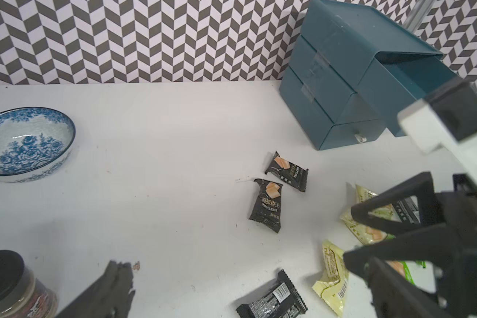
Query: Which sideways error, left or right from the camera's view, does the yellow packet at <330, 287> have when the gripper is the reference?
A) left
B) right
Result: B
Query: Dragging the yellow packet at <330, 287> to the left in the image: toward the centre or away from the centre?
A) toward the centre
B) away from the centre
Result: A
